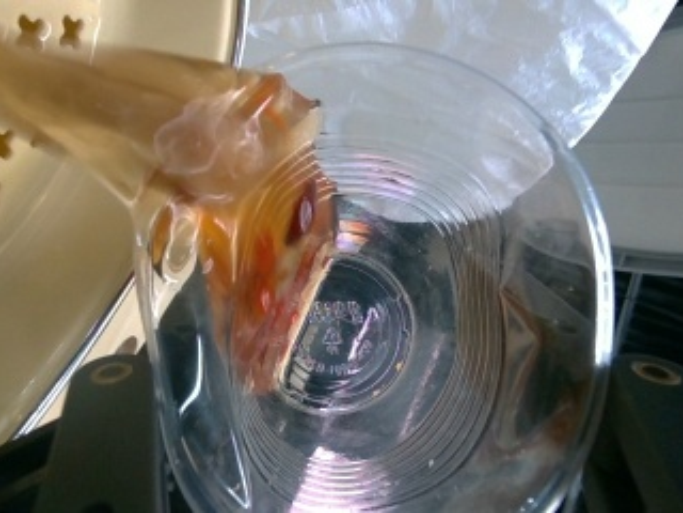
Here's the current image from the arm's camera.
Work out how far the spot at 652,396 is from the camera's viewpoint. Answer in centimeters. Looks like 6.7cm.
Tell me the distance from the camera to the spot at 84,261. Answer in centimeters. It's 9.8cm away.
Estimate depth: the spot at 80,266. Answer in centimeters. Close to 10.6cm.
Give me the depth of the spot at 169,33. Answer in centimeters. Looks like 9.8cm.
